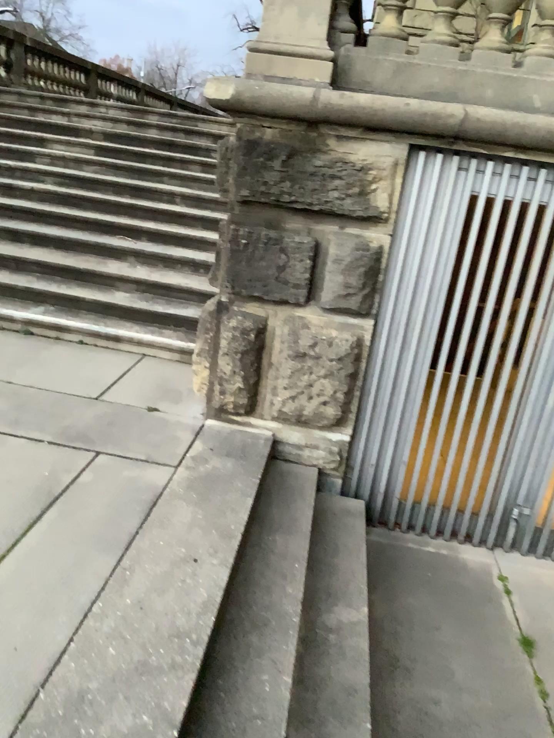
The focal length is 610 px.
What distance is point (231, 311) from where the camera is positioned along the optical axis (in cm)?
330

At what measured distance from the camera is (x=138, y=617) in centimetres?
198

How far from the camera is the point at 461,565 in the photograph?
135 inches

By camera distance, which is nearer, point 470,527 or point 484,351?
point 484,351

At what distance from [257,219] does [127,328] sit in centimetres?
183

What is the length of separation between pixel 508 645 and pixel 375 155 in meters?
2.39

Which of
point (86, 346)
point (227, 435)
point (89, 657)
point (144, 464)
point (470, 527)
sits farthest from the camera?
point (86, 346)

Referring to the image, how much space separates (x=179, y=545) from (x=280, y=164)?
184 cm

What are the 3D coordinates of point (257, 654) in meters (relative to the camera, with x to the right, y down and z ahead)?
(-0.07, 1.01, 2.09)

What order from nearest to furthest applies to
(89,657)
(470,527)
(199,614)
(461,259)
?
1. (89,657)
2. (199,614)
3. (461,259)
4. (470,527)

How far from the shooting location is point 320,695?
2.19 m

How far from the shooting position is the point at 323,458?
3504 millimetres

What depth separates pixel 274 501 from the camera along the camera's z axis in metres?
3.05

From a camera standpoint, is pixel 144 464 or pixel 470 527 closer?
pixel 144 464

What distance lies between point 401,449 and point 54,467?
1903 mm

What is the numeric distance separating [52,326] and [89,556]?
270 centimetres

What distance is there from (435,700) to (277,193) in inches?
93.4

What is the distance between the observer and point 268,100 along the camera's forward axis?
2861 millimetres

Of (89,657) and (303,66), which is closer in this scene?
(89,657)

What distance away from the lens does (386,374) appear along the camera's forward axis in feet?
11.1

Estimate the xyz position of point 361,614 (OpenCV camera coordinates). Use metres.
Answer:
(0.36, 1.08, 2.62)

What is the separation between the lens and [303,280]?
3172mm

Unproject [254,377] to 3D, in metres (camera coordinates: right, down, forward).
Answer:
(-0.12, 0.09, 3.35)
